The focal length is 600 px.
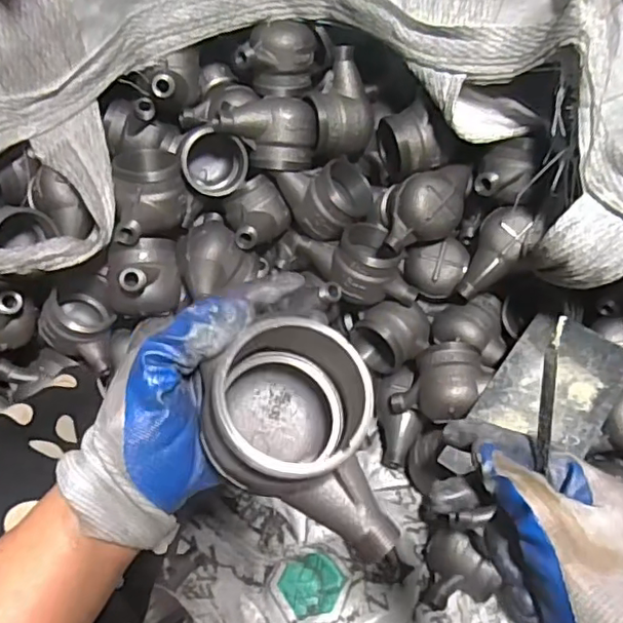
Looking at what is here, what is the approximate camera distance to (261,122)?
2.253 ft

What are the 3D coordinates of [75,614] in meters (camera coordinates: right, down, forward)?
(-0.113, 0.145, 0.285)

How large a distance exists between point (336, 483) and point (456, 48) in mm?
509

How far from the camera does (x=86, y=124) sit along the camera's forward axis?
27.83 inches

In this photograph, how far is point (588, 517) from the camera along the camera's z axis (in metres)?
0.292

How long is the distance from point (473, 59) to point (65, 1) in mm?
423

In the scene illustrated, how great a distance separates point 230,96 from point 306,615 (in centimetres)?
63.3

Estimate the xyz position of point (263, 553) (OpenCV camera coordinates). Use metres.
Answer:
(-0.060, 0.303, 0.749)

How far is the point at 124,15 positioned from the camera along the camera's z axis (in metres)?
0.670

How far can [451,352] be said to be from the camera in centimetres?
71.3

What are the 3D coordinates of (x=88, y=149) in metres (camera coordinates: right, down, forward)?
(-0.259, -0.189, 0.699)

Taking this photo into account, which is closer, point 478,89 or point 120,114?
point 478,89

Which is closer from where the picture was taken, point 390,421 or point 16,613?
point 16,613

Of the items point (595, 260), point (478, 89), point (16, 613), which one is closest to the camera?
point (16, 613)

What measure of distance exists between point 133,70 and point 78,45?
0.080 m

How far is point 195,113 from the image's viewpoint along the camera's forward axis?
0.752 m

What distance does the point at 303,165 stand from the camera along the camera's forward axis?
729 millimetres

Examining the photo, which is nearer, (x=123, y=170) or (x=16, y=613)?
(x=16, y=613)

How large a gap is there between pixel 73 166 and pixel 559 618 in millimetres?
627

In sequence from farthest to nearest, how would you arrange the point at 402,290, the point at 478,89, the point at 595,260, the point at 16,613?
the point at 402,290 → the point at 478,89 → the point at 595,260 → the point at 16,613

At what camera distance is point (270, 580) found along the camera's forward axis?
2.397 ft

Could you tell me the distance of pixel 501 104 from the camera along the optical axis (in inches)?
25.91

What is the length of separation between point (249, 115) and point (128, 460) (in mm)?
480
